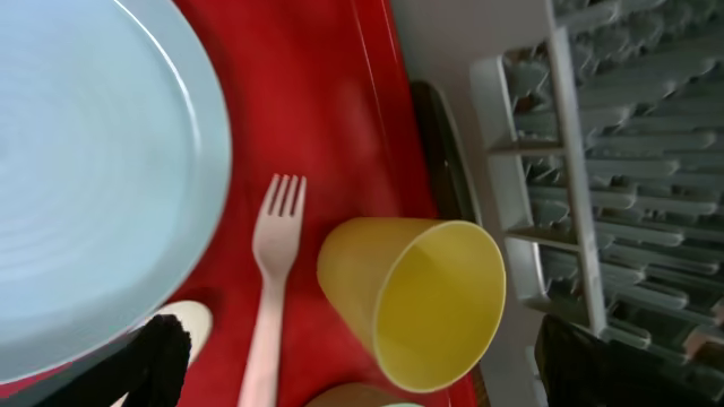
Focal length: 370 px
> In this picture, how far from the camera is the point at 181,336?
0.095m from the camera.
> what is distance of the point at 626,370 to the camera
0.065m from the camera.
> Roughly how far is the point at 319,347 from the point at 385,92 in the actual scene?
About 0.159m.
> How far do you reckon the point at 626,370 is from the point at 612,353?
~0.006m
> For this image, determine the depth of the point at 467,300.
The camera is 0.182m from the point at 467,300.
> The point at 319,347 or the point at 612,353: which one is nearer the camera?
The point at 612,353, I think.
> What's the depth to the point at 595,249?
0.182m or so.
